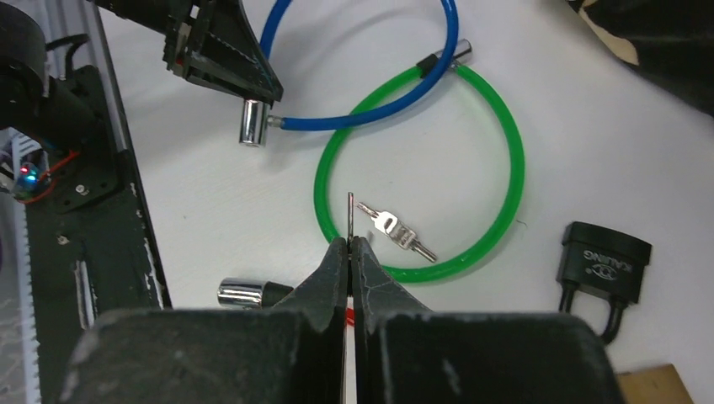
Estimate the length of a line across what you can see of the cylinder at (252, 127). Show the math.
True span: about 4.0 cm
Edge pixels: (250, 144), (257, 101)
Apparent span = sqrt((257 - 250)^2 + (144 - 101)^2) = 44 px
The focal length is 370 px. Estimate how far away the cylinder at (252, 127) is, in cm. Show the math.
Depth = focal length * true span / apparent span = 370 * 4.0 / 44 = 33.6 cm
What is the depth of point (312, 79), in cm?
40.6
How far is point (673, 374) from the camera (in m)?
0.24
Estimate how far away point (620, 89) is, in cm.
35.1
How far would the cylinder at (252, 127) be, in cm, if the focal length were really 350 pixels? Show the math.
Depth = focal length * true span / apparent span = 350 * 4.0 / 44 = 31.8 cm
